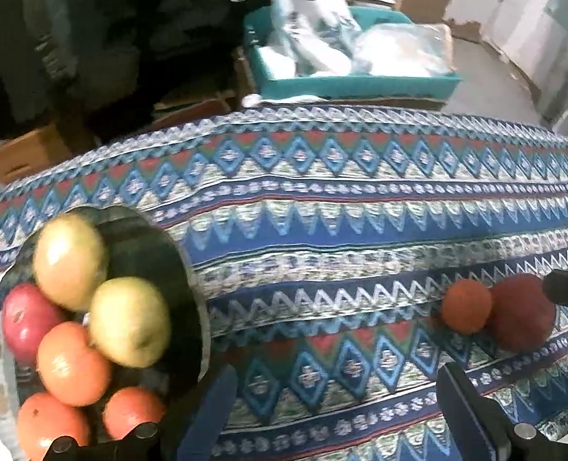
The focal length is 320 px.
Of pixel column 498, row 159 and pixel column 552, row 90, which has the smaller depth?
pixel column 498, row 159

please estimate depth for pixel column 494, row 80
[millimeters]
1199 mm

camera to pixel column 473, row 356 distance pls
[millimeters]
232 mm

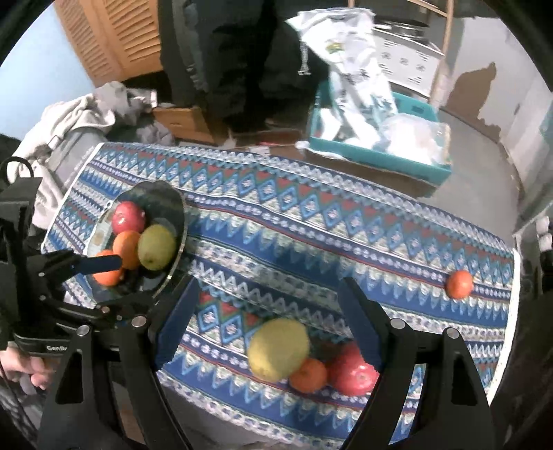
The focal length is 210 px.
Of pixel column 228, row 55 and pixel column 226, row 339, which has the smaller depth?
pixel column 226, row 339

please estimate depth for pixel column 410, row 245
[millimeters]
279 mm

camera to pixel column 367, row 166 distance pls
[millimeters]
416 mm

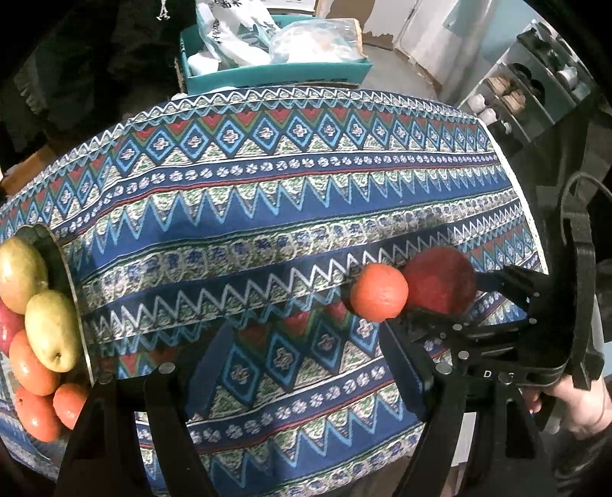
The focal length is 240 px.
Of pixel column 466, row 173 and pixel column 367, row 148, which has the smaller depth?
pixel column 367, row 148

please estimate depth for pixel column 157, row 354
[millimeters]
130 mm

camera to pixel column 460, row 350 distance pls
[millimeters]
114 mm

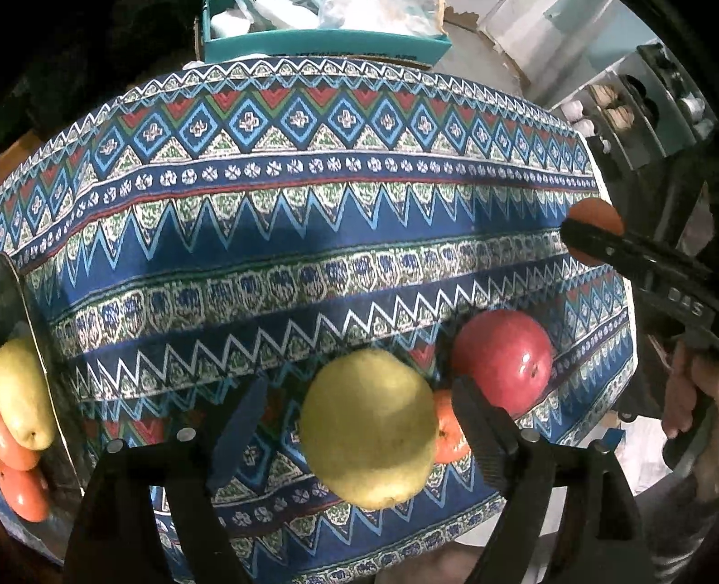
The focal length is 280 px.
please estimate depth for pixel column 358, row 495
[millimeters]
91 mm

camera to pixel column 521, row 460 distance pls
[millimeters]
61 mm

